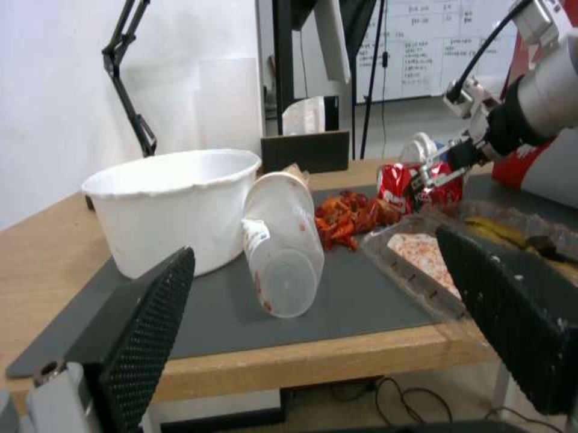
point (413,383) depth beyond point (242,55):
409mm
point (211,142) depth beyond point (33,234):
260mm
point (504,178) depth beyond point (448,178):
143mm
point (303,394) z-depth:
1200mm
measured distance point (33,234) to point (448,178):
724mm
